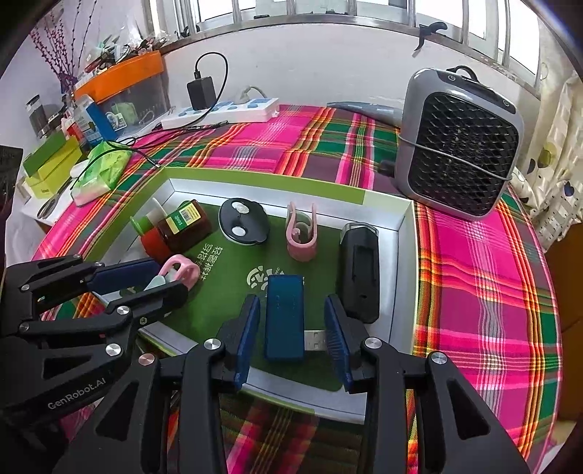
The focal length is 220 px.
Prompt: Which object lies further away from the lens, the blue USB stick at 284,321 or the shallow green-rimmed box at 269,184? Tell me briefly.
Response: the shallow green-rimmed box

Prompt: Is it more than 0.1 meters from the camera to the black case at 360,269?
Response: yes

Prompt: How far does the camera sit from the grey fan heater at 459,145? Report lengths in meters. Round it. Tell me briefly.
Response: Around 0.13 meters.

Prompt: Any idea how far the black case at 360,269 is from the grey fan heater at 459,145? Report lengths in meters. Round it. Tell me briefly.
Response: About 0.13 meters, straight-line.

